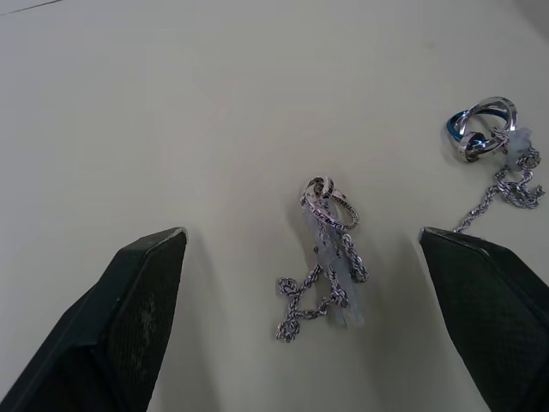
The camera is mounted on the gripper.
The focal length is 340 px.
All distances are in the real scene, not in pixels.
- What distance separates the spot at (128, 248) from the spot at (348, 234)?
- around 6.1 cm
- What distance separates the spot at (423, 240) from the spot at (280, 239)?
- around 4.6 cm
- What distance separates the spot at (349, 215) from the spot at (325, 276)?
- around 2.2 cm
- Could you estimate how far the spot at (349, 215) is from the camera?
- around 11.2 cm
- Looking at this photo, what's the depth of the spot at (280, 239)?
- around 11.2 cm
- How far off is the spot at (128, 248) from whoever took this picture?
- around 7.5 cm
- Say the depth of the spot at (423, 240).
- around 10.7 cm
